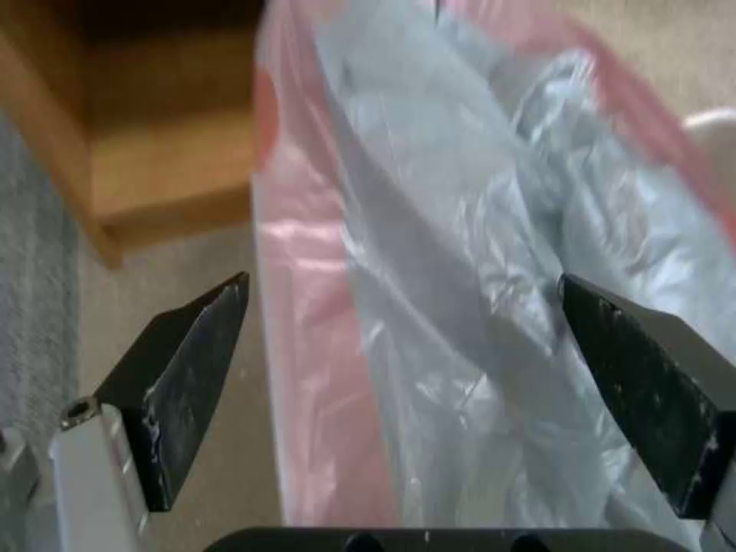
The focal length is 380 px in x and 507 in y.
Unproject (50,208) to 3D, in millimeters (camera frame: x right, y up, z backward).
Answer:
(-359, 56, -420)

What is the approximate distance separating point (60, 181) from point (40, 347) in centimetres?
14.3

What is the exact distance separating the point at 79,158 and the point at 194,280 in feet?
0.435

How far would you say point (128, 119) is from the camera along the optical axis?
1.293 ft

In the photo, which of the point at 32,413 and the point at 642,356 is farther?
the point at 32,413

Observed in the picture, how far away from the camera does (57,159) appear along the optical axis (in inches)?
11.79

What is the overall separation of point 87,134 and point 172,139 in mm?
78

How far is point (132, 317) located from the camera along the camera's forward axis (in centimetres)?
38.7

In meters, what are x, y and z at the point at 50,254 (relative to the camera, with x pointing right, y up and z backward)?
(-0.343, 0.017, -0.401)

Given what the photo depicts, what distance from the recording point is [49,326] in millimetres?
374

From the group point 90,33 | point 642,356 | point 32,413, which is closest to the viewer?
point 642,356

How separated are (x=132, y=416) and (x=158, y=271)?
1.261 feet

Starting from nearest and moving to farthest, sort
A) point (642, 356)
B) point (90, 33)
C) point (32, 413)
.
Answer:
1. point (642, 356)
2. point (32, 413)
3. point (90, 33)

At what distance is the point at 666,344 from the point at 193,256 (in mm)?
429

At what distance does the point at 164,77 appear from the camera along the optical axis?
424mm

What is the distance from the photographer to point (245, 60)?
1.499ft

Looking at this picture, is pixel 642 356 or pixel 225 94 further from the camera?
pixel 225 94

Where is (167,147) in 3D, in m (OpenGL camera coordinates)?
(-0.210, 0.101, -0.390)

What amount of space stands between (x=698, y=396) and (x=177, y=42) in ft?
1.736

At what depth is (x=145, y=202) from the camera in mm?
364

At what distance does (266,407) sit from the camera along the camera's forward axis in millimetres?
381

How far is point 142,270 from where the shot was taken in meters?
0.406
